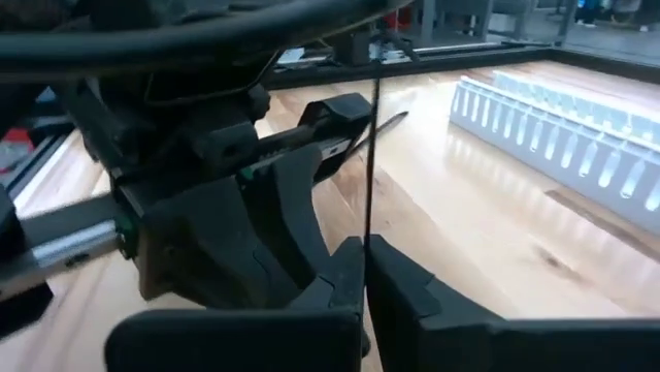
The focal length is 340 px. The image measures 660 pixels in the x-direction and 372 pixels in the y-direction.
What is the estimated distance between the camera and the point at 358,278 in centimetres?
7.4

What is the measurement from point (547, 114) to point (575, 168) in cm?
4.4

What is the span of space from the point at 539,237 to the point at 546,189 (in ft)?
0.200

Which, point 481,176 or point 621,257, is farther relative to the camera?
point 481,176

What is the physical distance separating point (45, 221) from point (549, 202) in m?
0.272

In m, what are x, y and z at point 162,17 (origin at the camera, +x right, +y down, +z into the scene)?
(-0.042, -0.043, 0.083)

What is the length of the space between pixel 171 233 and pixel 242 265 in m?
0.024

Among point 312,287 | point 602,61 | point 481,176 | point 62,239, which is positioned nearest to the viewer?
point 312,287

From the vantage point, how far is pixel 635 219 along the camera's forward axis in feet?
0.635

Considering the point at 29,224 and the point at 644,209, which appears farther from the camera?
the point at 644,209

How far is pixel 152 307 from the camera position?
6.48 inches

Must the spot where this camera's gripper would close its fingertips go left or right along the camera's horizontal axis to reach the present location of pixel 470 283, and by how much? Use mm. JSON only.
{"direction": "right", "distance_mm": 61}

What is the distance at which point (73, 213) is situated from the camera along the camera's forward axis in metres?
0.107

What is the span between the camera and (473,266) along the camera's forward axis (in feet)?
0.596

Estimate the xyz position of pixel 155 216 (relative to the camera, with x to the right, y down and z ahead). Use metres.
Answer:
(-0.052, 0.008, 0.098)

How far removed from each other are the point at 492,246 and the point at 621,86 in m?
0.449

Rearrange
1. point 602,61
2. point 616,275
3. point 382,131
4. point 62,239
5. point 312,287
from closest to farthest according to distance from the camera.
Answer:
point 312,287 → point 62,239 → point 616,275 → point 382,131 → point 602,61

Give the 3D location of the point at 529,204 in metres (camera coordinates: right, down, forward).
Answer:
(0.136, 0.011, 0.229)

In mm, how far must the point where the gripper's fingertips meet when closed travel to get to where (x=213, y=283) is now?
51

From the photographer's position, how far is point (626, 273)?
0.174 meters

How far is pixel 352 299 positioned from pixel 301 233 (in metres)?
0.063

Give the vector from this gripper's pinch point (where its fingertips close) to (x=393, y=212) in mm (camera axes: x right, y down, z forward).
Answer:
(31, -2, 117)

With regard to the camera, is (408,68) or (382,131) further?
(408,68)

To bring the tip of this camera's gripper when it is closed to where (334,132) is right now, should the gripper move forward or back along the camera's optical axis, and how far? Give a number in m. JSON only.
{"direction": "forward", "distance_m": 0.058}

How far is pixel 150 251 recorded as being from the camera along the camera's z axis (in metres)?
0.100

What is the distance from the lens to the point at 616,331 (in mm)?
36

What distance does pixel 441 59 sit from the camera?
539 mm
